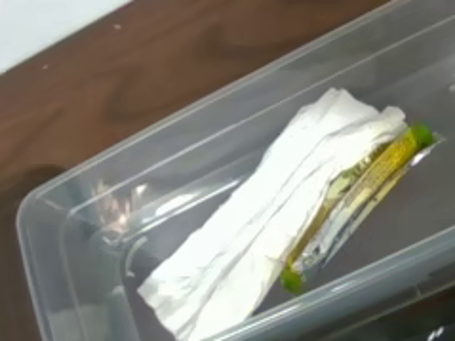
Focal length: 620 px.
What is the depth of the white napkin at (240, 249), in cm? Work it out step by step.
Actual span: about 19.6 cm
Opposite edges: (168, 329), (371, 107)
Span in pixels = sqrt((371 - 168)^2 + (329 - 107)^2) = 301 px
Depth = focal length * actual span / span in pixels = 620 * 19.6 / 301 = 40.4 cm
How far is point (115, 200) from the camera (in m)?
0.415
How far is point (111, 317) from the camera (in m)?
0.422
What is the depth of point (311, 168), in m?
0.389
